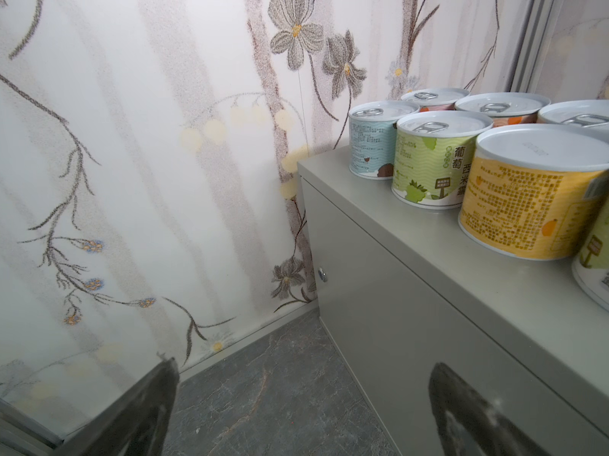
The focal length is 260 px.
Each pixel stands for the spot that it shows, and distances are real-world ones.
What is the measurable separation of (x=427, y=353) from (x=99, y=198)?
1.431 ft

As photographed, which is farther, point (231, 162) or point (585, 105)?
point (231, 162)

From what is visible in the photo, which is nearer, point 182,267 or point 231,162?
point 231,162

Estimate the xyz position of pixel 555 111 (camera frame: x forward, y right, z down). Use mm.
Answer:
(208, 203, -88)

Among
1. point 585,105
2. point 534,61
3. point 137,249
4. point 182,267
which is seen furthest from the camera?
point 534,61

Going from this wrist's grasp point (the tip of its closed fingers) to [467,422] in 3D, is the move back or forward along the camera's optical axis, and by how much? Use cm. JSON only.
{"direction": "back", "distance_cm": 2.3}

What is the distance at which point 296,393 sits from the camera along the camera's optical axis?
45.8cm

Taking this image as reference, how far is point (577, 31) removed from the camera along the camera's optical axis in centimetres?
55.2

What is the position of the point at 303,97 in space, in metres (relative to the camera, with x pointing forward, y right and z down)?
(0.436, -0.002, -0.212)

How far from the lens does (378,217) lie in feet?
0.764

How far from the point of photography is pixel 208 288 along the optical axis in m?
0.497

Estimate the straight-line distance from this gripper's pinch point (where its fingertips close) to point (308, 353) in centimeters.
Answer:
45.6

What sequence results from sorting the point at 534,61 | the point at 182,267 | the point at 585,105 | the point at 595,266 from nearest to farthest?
the point at 595,266 < the point at 585,105 < the point at 182,267 < the point at 534,61

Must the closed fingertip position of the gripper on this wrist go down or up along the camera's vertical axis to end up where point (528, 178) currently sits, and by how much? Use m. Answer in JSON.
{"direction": "up", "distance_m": 0.077}

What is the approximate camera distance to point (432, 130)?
8.39 inches

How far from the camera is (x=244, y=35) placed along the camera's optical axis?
0.357 meters

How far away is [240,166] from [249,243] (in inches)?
5.70

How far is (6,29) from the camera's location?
0.829ft

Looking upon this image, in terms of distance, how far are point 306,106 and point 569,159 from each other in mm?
370

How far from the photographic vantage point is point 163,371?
3.40 inches

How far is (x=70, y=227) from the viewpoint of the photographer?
1.140ft

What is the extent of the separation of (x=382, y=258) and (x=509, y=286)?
0.317 feet

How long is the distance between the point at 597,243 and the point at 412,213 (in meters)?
0.111

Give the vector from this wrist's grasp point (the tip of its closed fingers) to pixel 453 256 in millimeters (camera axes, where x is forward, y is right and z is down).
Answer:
(88, 108, -31)

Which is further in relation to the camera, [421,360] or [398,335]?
[398,335]

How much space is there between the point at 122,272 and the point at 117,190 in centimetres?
13.0

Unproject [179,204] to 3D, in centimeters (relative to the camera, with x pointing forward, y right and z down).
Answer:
(40.8, -20.1, -3.7)
